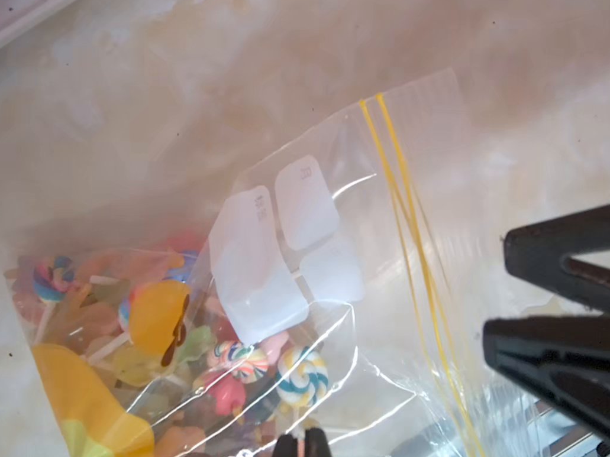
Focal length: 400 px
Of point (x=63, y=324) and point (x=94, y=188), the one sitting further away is point (x=94, y=188).
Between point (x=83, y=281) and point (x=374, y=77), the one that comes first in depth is point (x=83, y=281).
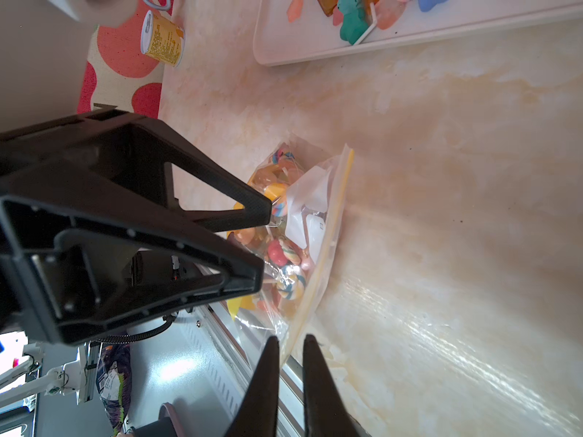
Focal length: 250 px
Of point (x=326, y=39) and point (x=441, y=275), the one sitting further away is point (x=326, y=39).
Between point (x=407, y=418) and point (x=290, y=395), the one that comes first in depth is point (x=407, y=418).
